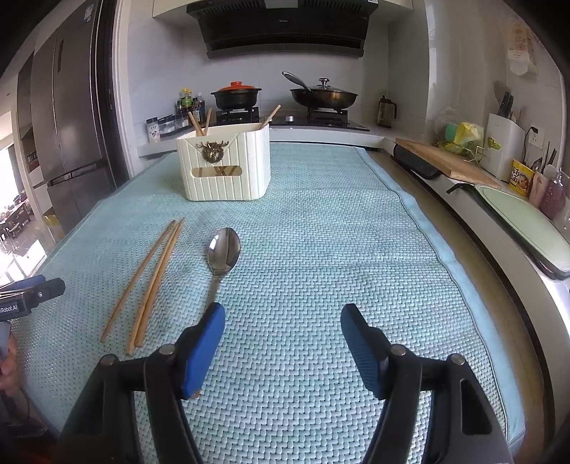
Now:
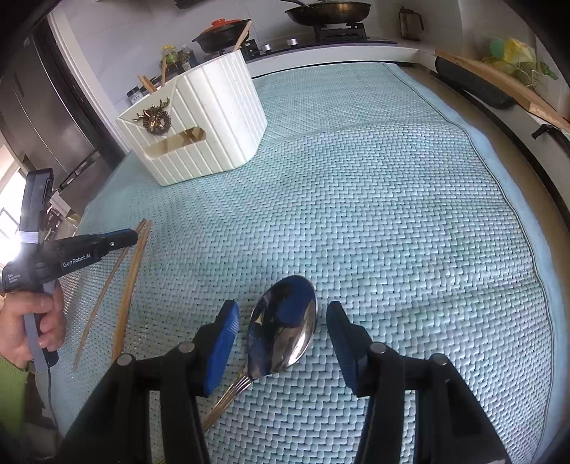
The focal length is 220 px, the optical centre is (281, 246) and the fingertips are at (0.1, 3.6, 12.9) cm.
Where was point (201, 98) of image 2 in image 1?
[248, 149]
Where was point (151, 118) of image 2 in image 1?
[211, 149]
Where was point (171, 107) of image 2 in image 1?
[227, 148]
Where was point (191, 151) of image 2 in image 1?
[226, 180]
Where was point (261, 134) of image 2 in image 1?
[267, 184]
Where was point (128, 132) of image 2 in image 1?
[187, 152]
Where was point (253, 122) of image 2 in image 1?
[266, 175]
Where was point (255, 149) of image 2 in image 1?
[264, 192]
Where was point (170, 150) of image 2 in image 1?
[211, 175]
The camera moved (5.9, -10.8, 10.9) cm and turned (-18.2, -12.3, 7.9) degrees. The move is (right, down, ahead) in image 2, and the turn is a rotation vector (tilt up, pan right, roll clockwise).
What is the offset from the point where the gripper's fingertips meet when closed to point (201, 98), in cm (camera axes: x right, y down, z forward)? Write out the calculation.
Match in image 1: (248, 149)
Lens distortion: too large to triangulate
Estimated depth ≈ 16.1 cm
Right of the camera ≈ -7.6 cm
Down from the camera ≈ -13.9 cm
From the fingertips = (right, down, depth) - fingertips = (-7.6, -13.9, 16.1) - (0.1, 3.6, 12.9) = (-7.7, -17.5, 3.2) cm
Would the fingertips close on that exact spot? no
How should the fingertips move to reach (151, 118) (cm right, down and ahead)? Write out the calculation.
Match in image 1: (211, 149)
Lens distortion: too large to triangulate
Estimated depth ≈ 17.3 cm
Right of the camera ≈ -13.9 cm
Down from the camera ≈ -13.7 cm
From the fingertips = (right, down, depth) - fingertips = (-13.9, -13.7, 17.3) - (0.1, 3.6, 12.9) = (-14.0, -17.3, 4.4) cm
Would the fingertips close on that exact spot? no
